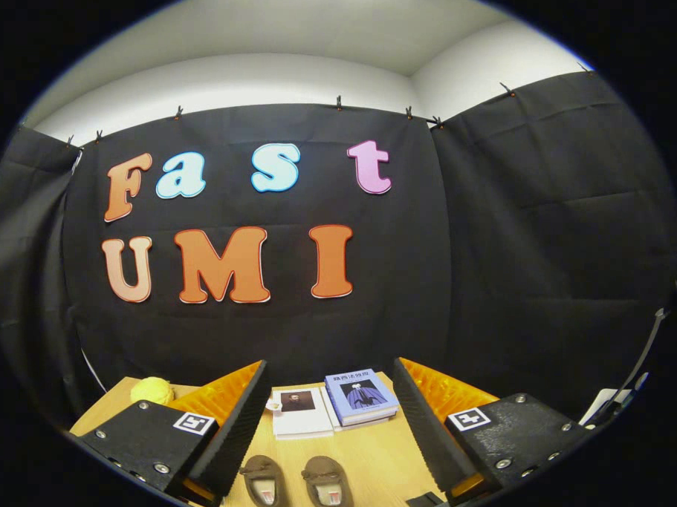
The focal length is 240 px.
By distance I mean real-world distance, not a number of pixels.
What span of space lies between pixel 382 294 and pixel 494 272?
0.493 metres

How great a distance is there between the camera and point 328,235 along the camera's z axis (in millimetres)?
934

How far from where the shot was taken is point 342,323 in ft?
3.024

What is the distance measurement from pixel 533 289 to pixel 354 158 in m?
0.958

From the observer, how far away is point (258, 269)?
2.824 ft

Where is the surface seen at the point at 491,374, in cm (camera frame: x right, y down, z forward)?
(67.4, 59.2, 77.7)

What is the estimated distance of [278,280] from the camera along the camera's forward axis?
0.879 metres

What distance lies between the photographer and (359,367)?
3.033ft

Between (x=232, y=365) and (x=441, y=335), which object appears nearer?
(x=232, y=365)

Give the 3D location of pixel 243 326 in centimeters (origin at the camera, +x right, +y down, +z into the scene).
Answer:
(-36.0, 31.5, 83.7)

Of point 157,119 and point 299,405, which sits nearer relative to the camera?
point 299,405

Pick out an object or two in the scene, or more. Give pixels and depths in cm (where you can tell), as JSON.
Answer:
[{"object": "yellow ball", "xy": [151, 390], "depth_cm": 48.7}, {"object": "wooden table", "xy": [370, 452]}]

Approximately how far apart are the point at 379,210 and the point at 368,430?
917mm

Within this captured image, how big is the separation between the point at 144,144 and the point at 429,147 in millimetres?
1445

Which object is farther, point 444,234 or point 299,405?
point 444,234

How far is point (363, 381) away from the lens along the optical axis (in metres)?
0.651

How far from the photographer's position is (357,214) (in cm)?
97.1

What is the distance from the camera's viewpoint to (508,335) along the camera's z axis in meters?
0.755
